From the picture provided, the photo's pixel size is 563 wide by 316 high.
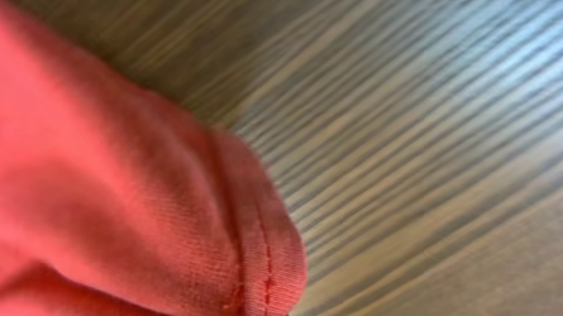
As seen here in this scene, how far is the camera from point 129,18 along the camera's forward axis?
0.15 m

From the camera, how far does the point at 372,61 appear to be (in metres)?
0.17

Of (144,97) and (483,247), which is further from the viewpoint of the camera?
(483,247)

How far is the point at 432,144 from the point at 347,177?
1.63 inches

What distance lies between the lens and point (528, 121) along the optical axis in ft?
0.64

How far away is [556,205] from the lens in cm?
21.9

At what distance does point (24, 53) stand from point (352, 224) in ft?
0.53

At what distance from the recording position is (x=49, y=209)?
15.6 cm

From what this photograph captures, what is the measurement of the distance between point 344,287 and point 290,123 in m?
0.11

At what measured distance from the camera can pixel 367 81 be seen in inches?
6.91

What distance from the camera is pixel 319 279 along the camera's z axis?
0.23 metres

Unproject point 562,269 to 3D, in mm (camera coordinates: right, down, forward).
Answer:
(161, 64, 242)

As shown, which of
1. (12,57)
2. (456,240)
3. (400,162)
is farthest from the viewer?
(456,240)

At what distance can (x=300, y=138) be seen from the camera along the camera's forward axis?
184 millimetres

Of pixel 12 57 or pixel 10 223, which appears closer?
pixel 12 57

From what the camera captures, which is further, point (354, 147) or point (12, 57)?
point (354, 147)

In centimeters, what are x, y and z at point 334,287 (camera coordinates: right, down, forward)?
(2.9, 7.2, 22.9)

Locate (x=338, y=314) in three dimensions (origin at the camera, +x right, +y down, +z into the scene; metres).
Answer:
(0.033, 0.091, 0.239)

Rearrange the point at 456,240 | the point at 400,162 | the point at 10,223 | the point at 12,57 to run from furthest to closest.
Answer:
the point at 456,240
the point at 400,162
the point at 10,223
the point at 12,57

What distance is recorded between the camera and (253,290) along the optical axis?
80 mm

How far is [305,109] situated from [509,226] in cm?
13.2

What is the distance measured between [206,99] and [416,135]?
96 millimetres

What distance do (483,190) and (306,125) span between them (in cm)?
9.8
